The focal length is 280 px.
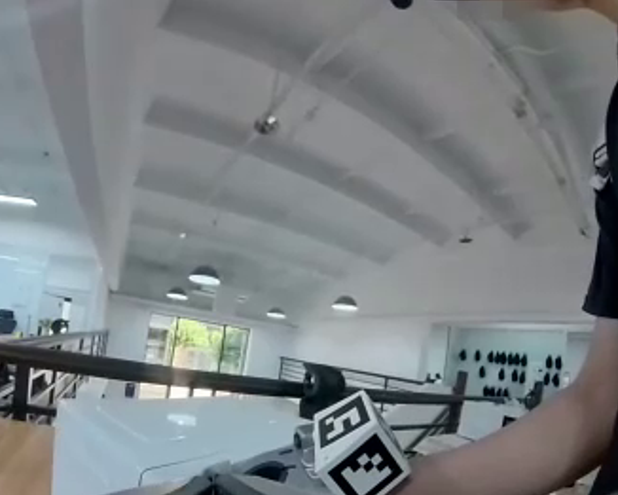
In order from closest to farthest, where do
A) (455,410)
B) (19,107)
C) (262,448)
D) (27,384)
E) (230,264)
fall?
(262,448), (27,384), (455,410), (19,107), (230,264)

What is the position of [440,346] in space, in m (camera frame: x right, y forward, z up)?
(2.918, 6.051, -1.941)

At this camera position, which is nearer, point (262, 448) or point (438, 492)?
point (438, 492)

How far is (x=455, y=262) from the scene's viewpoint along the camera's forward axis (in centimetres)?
576.9

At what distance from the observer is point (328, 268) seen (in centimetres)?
690.3

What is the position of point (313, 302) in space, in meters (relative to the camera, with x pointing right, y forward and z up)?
(0.135, 6.699, -1.245)

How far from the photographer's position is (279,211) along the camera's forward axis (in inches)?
209.74

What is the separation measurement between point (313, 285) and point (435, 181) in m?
3.577

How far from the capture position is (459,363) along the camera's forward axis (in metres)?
6.016

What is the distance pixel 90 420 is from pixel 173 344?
5592mm

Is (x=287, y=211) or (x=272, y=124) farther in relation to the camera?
(x=287, y=211)

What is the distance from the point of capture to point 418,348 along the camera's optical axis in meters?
5.748

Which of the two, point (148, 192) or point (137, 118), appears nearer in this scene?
point (137, 118)

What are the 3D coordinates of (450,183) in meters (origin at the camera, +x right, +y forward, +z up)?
(2.032, 4.342, 0.971)

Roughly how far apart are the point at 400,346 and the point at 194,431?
6.234 metres

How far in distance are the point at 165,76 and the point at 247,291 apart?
171.59 inches

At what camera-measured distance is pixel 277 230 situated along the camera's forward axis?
5.638m

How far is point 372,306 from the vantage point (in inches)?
251.76

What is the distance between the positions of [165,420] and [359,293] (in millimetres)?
6480

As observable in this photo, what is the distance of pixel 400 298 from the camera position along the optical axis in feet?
20.197

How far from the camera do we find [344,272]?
7.017 metres

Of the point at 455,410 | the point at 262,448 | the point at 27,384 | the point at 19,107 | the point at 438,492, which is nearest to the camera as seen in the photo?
the point at 438,492

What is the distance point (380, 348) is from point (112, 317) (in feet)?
18.740
